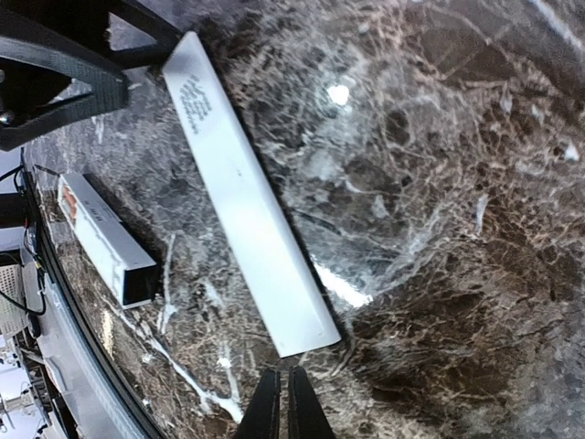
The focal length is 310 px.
hey which is further back, pixel (x=215, y=168) or pixel (x=476, y=289) -> pixel (x=215, y=168)
hey which is further back, pixel (x=144, y=123) or pixel (x=356, y=294) -> pixel (x=144, y=123)
hey which is further back, pixel (x=324, y=267) or pixel (x=538, y=279) -> pixel (x=324, y=267)
If I'm looking through this camera, how far away is pixel (x=55, y=207)? Round it. Say it as you would aloud. -> thirty-two centimetres
What is the distance between pixel (x=356, y=294) and pixel (x=144, y=123), measured point to point? Round it. Say it as you would aloud. -> fifteen centimetres
Kindly provide the distance between pixel (x=538, y=279) and pixel (x=324, y=267). Round it. Say it as you would aloud. -> seven centimetres
